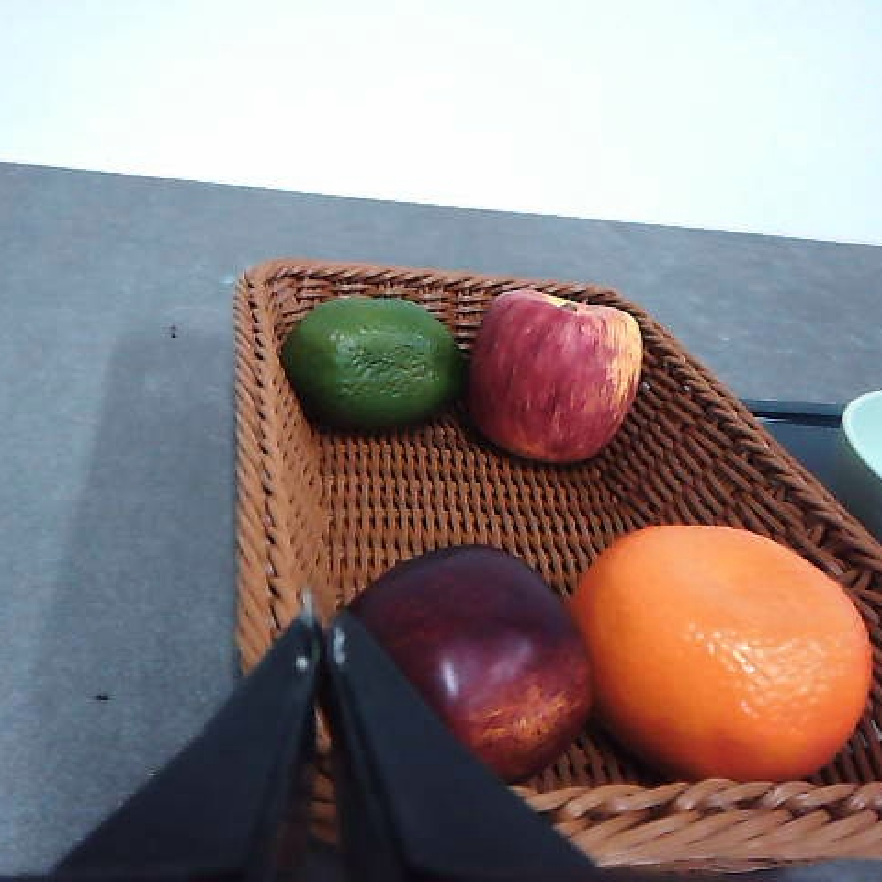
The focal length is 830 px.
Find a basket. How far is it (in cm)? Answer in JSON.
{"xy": [271, 480], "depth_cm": 24.7}
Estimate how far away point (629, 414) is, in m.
0.38
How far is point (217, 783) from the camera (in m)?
0.08
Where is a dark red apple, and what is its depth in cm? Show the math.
Location: (489, 655)
Edges: (417, 559), (569, 741)
Apparent size = √((569 − 417)² + (741 − 559)²) = 237 px
Physical size ≈ 5.7 cm
Distance from the camera = focal length × physical size / apparent size = 830 × 5.7 / 237 = 20.0 cm
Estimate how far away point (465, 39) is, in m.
0.66
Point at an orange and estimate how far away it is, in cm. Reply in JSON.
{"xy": [723, 651], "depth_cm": 21.0}
